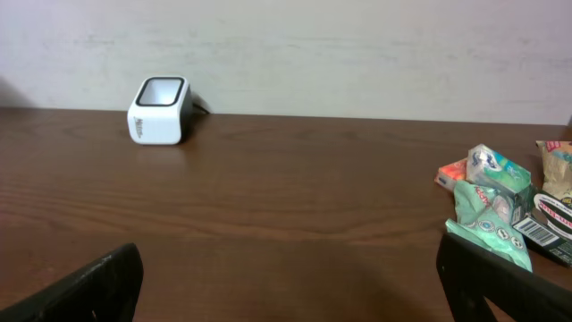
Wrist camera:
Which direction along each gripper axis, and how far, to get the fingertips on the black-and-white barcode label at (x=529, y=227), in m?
Go 0.238 meters to the right, 0.104 meters down and 0.156 meters forward.
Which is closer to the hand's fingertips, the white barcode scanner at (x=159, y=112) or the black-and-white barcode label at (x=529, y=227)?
The black-and-white barcode label.
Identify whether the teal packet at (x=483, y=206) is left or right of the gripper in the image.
Hmm, right.
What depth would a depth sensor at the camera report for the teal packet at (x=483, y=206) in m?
Looks like 0.313 meters.
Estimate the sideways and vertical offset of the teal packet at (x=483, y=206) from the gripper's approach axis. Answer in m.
The in-plane displacement from the gripper axis to the teal packet at (x=483, y=206) amounts to 0.217 meters to the right and 0.105 meters down.
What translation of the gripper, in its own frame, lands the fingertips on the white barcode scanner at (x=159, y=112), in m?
In the gripper's frame, the offset from the fingertips to the white barcode scanner at (x=159, y=112) is 0.203 meters to the left, 0.053 meters down and 0.384 meters forward.
